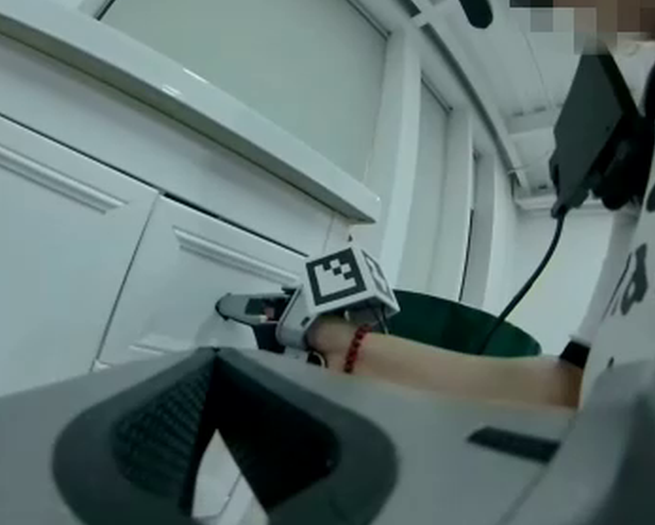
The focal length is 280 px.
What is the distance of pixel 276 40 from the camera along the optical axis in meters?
1.147

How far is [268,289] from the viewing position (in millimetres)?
433

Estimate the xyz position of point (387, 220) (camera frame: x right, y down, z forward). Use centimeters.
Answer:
(31.9, -21.5, 155.4)

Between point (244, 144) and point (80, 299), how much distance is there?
284mm

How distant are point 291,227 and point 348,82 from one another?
1.491 meters

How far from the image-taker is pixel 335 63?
1.452 m

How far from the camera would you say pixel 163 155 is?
29.0 cm

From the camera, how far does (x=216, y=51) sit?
92.8 centimetres

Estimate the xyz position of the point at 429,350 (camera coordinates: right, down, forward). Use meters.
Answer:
(0.097, 0.082, 0.281)

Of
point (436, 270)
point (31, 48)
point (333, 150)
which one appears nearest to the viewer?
point (31, 48)

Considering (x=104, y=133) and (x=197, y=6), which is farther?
(x=197, y=6)

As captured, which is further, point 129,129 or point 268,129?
point 268,129

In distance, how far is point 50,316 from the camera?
0.709ft

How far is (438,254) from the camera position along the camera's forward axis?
7.771ft

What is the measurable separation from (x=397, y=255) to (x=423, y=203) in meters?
0.777

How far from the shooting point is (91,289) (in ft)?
0.813

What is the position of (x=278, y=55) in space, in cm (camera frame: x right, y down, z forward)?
(-17.3, -99.7, 116.3)

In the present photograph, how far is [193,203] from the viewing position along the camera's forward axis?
328 millimetres

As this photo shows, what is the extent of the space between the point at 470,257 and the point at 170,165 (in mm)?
3137

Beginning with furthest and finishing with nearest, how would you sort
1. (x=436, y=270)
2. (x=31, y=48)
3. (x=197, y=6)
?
(x=436, y=270) > (x=197, y=6) > (x=31, y=48)

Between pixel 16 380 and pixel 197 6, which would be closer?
pixel 16 380

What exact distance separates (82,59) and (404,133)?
173.9 cm

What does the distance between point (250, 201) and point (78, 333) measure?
0.286 meters
